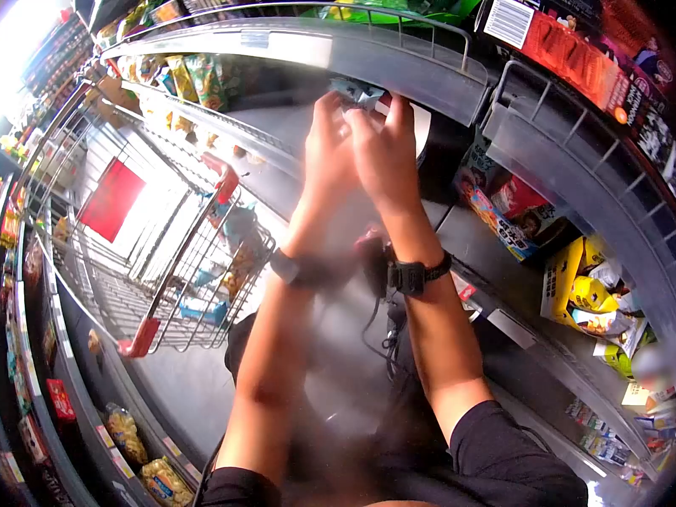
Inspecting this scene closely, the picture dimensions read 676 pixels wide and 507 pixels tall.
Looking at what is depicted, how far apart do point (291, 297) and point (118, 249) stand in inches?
28.36

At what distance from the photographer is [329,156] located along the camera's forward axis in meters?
0.26

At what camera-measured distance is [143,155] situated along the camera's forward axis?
0.58m

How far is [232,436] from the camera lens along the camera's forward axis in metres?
0.22

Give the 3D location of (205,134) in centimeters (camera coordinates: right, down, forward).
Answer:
(-63.0, -57.2, 103.4)

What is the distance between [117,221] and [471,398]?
36.96 inches

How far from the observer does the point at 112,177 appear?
0.51m

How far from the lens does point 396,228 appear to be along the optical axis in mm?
248

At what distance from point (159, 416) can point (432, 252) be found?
1.18 metres

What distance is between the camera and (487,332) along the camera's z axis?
0.39 m

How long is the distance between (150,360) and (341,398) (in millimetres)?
871

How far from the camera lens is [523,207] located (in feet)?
0.97

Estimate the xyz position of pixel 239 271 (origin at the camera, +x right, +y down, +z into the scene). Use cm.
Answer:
(-20.6, 3.7, 51.7)

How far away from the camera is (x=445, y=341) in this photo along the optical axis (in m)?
0.28

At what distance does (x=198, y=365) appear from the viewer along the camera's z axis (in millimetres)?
953

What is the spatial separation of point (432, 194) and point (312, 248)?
11.87 inches

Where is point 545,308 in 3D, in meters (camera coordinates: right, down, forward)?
(0.356, 0.093, 0.332)
